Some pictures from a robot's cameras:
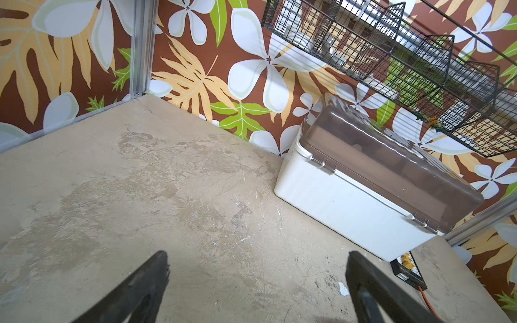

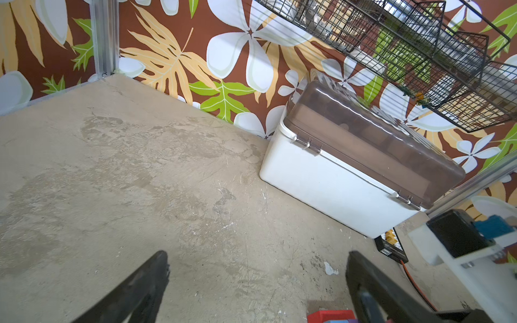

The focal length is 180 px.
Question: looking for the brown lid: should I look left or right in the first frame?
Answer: right

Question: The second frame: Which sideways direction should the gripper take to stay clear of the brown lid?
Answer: left

